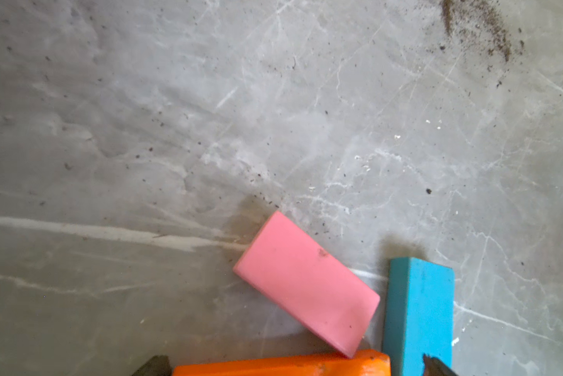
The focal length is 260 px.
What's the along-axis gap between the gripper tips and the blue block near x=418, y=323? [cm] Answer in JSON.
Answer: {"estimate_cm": 2.6}
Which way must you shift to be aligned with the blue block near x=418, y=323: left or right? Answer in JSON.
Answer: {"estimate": "right"}
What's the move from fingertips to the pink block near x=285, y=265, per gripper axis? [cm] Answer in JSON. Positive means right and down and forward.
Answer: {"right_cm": -0.2, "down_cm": -2.7, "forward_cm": 2.5}
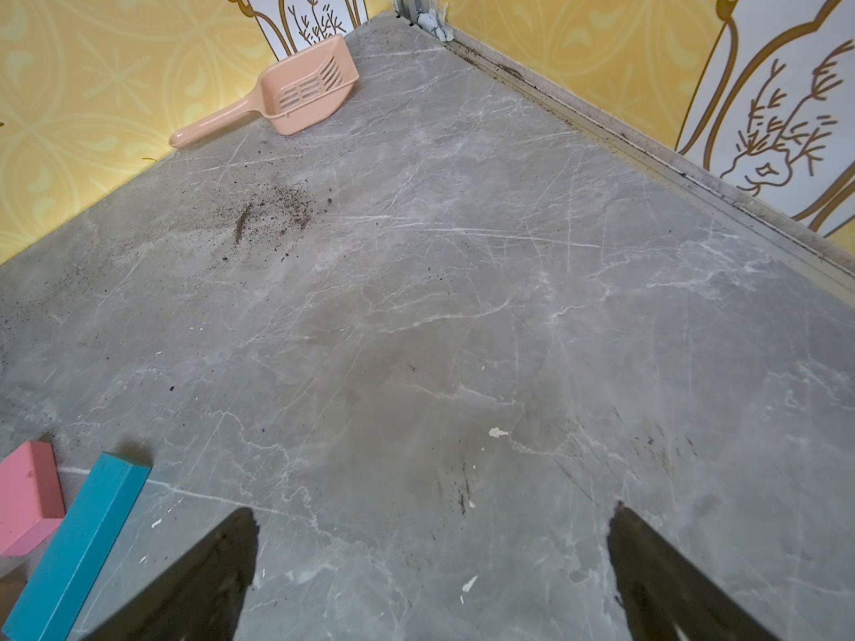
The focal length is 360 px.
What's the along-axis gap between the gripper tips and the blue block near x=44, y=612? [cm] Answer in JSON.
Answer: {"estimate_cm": 4.5}
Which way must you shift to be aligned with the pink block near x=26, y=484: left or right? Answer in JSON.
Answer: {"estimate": "left"}
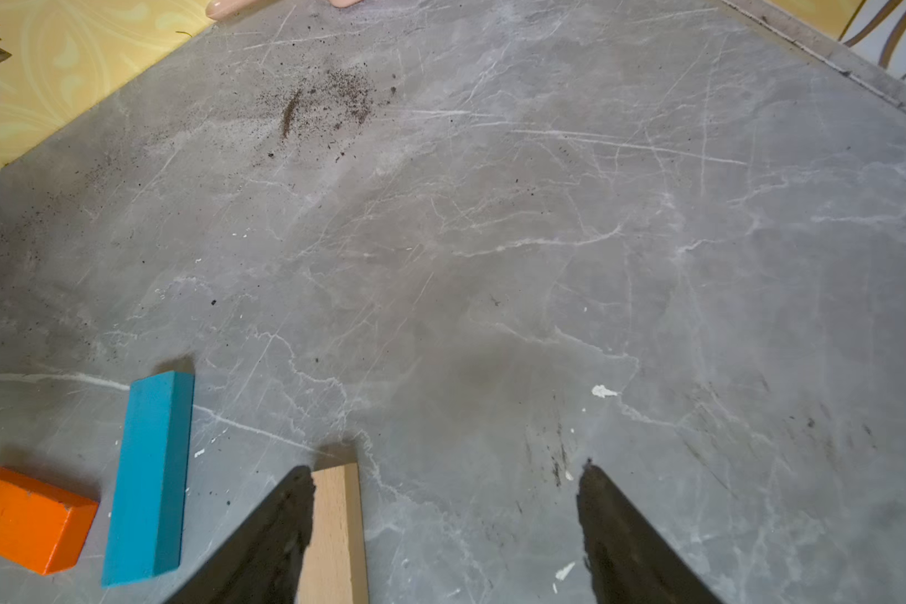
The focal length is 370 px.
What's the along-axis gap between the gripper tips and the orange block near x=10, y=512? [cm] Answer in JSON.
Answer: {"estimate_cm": 6.4}
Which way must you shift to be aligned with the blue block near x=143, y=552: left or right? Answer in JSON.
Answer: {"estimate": "left"}
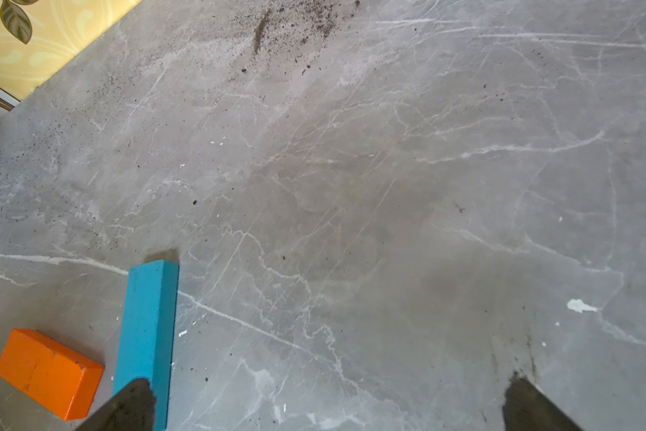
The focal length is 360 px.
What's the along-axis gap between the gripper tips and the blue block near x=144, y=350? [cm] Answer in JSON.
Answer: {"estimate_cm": 8.7}
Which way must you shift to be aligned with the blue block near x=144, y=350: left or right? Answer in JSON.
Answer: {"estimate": "left"}
